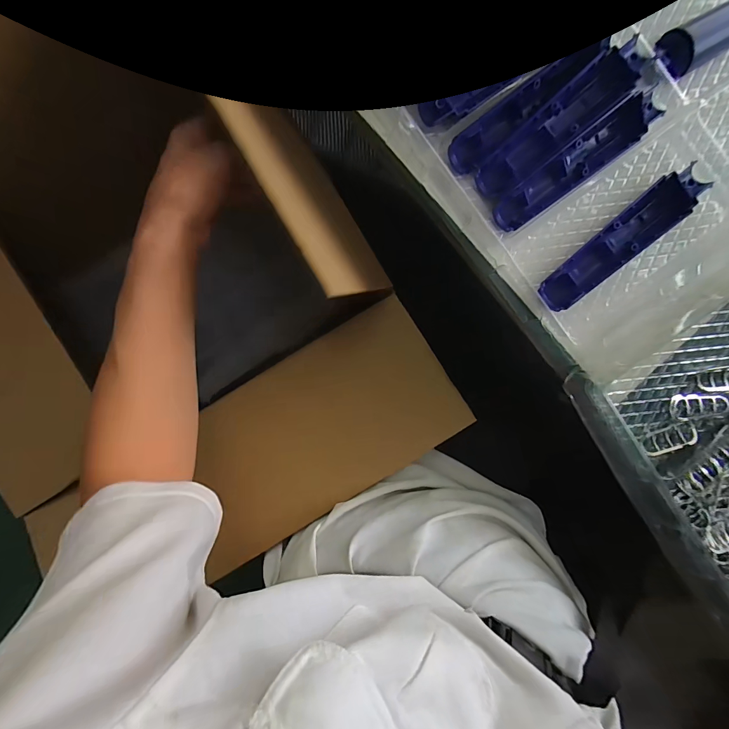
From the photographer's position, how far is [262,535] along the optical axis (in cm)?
46.2

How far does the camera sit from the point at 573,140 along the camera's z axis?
0.990ft

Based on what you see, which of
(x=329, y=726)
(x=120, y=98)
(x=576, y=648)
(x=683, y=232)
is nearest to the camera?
(x=329, y=726)

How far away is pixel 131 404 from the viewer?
0.31 metres

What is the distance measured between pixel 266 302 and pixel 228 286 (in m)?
0.07

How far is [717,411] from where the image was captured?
31.8 centimetres

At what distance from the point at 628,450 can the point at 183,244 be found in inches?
16.49

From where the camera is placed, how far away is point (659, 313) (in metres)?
0.30

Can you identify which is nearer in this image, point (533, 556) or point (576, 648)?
point (576, 648)

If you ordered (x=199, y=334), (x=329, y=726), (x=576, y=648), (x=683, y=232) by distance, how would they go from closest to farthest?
(x=329, y=726)
(x=576, y=648)
(x=683, y=232)
(x=199, y=334)

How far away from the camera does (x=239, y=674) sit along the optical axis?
17.9cm

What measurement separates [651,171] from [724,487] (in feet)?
0.94

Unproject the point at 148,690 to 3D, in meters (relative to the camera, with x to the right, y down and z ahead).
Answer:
(-0.088, 0.134, 0.147)

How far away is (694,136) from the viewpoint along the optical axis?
1.073 feet

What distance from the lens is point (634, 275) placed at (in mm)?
324

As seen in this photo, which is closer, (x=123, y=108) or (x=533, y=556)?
(x=533, y=556)

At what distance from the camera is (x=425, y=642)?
0.21 meters

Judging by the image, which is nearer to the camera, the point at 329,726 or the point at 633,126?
the point at 329,726

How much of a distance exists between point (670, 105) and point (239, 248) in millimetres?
589

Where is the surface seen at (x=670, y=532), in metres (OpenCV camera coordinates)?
(0.261, 0.143, 0.305)

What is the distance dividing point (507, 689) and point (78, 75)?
0.65 metres

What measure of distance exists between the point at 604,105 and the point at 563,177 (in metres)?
0.06

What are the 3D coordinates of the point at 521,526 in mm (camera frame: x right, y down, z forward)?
(166, 172, 381)
